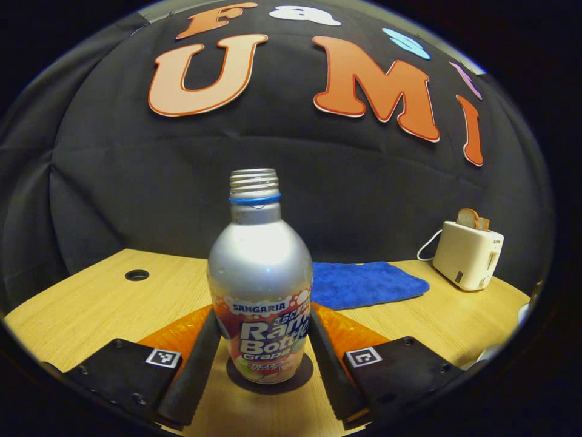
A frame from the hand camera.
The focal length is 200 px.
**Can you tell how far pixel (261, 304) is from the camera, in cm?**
approx. 8.6 cm

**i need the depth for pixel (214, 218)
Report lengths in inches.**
approx. 15.0 in

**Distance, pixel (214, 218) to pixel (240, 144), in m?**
approx. 0.180 m

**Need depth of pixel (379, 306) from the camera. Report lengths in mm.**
approx. 269 mm

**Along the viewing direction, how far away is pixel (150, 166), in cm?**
approx. 32.7 cm

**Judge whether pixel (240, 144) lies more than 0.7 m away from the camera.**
no

